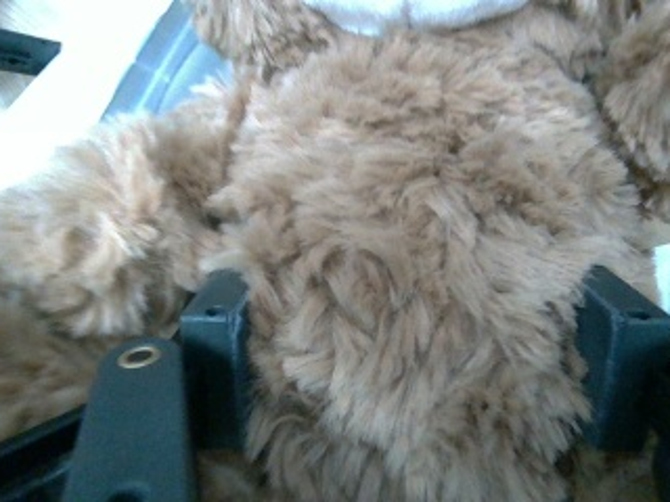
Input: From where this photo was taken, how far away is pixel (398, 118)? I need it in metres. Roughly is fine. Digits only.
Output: 0.11
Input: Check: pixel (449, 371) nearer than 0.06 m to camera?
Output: No
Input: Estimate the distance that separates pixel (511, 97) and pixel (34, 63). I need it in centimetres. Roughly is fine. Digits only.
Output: 30
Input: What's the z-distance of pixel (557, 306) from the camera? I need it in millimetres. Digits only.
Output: 86
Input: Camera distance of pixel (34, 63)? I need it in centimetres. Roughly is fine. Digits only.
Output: 29
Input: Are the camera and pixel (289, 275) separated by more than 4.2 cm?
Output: Yes
